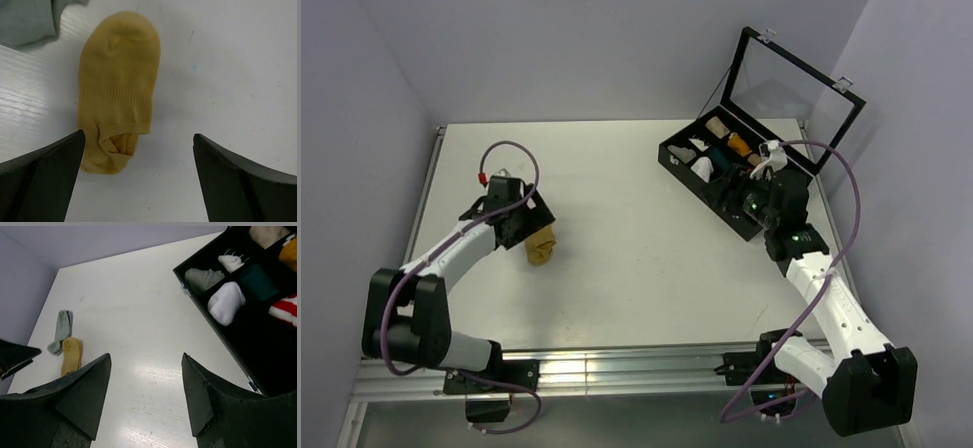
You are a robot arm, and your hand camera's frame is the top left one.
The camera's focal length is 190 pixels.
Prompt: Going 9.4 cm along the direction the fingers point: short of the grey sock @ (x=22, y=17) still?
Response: Nope

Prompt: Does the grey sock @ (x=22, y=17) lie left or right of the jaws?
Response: Left

